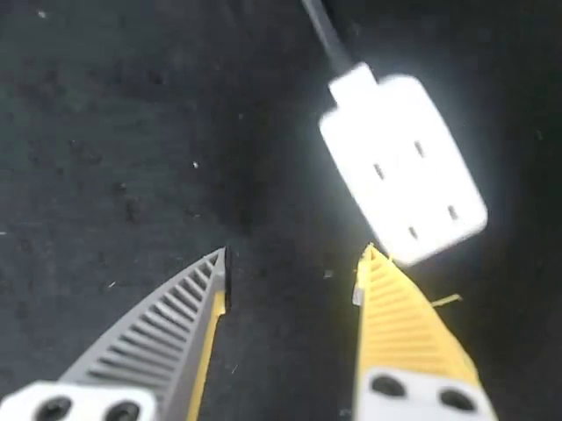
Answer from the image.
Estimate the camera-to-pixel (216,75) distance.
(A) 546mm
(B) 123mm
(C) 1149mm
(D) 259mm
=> B
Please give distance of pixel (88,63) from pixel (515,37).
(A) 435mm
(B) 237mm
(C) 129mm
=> C
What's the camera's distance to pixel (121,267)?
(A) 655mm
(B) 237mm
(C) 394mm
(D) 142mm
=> D
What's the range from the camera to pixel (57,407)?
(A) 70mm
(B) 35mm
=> A
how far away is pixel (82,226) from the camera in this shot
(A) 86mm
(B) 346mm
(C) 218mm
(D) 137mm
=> D
